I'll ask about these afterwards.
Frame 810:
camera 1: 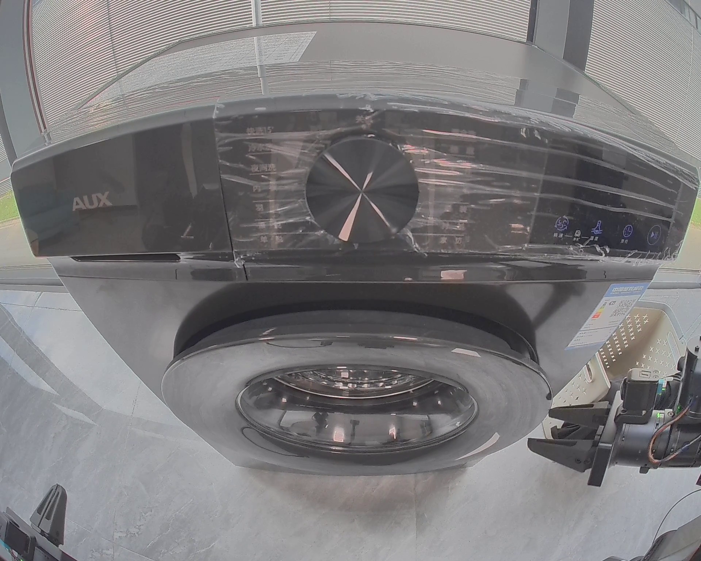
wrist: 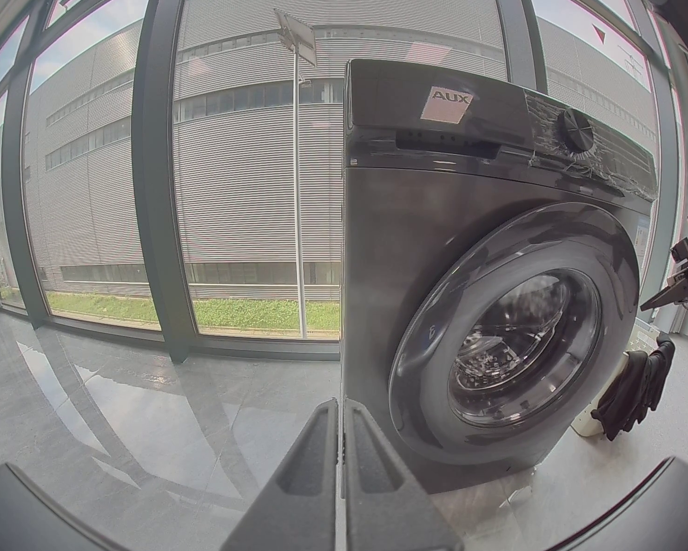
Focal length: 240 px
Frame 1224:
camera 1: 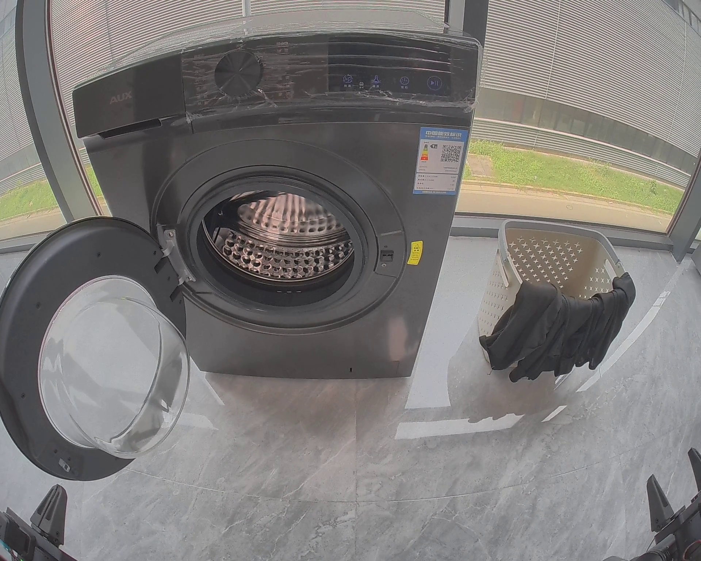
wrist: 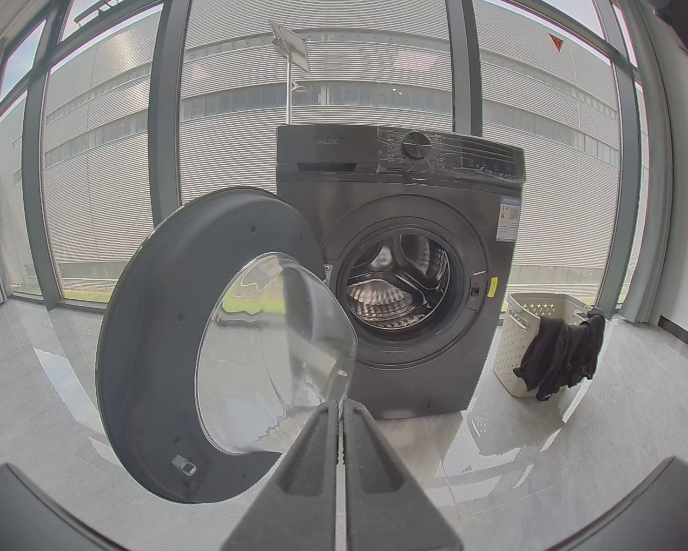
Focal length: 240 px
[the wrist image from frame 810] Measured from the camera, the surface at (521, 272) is 248 mm away.
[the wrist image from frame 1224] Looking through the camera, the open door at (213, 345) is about 211 mm away.
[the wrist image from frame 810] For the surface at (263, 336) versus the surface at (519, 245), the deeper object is the surface at (263, 336).
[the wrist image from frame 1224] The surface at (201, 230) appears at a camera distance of 188 mm.
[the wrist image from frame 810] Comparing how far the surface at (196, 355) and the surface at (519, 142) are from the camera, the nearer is the surface at (519, 142).
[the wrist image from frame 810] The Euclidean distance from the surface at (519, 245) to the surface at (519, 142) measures 115 mm.
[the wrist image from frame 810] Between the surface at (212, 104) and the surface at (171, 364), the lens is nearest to the surface at (212, 104).
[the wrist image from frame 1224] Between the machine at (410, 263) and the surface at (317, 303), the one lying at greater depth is the machine at (410, 263).
